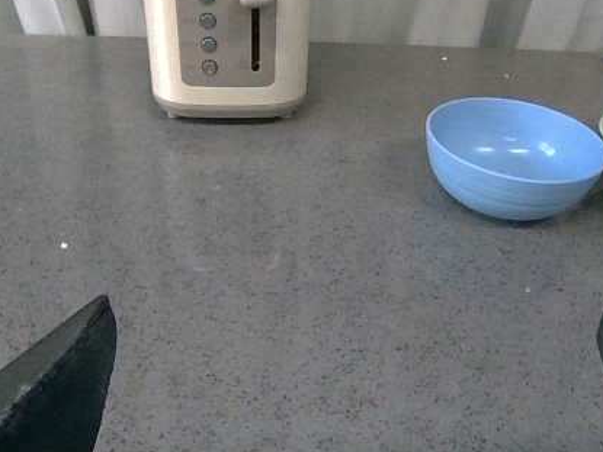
**Question:** what is distance of pixel [10, 436] to the camera
(Unit: millimeters)
**Answer:** 70

**Question:** So how far away from us is pixel [462, 396] in this picture, in millimeters?
**Answer:** 310

**Question:** I'm wondering how far pixel [10, 436] is from pixel [589, 220]. (Unit: millimeters)
**Answer:** 459

**Question:** Quick one: pixel [589, 220] or pixel [539, 89], which is farther out from the camera?
**Answer:** pixel [539, 89]

**Question:** What depth would a depth sensor at the camera report for pixel [173, 146], in millimeters?
**Answer:** 517

**Question:** Give me the direct distance from pixel [252, 233] to pixel [29, 272]. (Unit: millimeters)
**Answer:** 148

